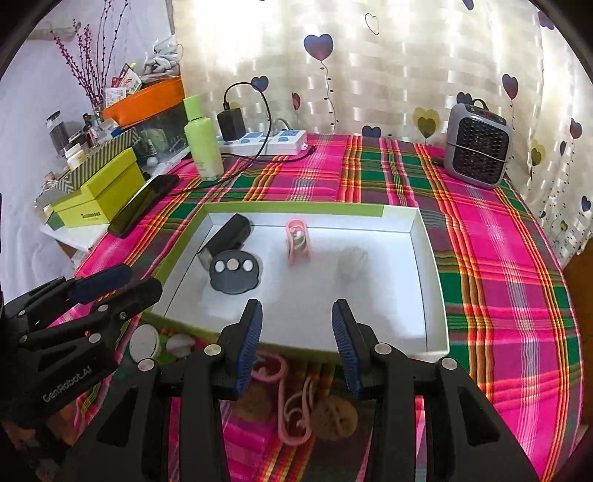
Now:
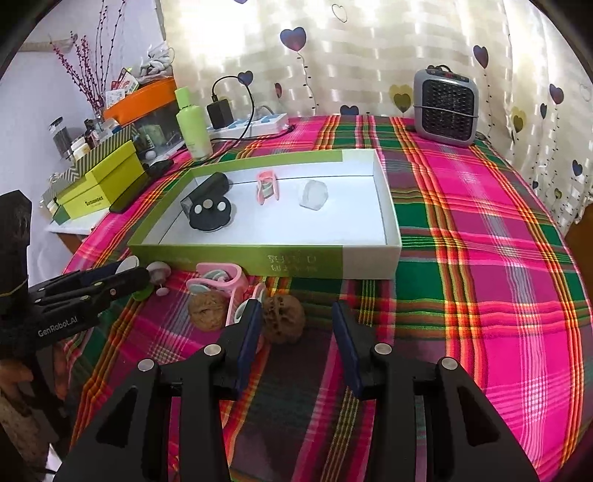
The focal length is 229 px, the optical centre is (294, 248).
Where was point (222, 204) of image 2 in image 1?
[249, 263]
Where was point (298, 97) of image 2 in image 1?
[317, 111]
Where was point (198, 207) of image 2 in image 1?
[220, 264]
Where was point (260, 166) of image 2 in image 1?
[288, 211]
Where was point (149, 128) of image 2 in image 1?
[152, 133]
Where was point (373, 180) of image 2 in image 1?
[411, 239]
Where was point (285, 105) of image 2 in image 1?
[302, 118]
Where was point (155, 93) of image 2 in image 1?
[160, 94]
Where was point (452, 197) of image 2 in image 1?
[483, 262]
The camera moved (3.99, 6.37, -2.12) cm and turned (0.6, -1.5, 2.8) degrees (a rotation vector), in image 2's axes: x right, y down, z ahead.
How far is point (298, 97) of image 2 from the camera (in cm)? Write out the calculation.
In image 1: (317, 111)
Lens distortion: too large to triangulate
Estimated depth ≈ 47.8 cm
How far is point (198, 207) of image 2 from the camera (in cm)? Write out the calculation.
In image 1: (220, 264)
Lens distortion: too large to triangulate
Estimated depth ≈ 22.6 cm
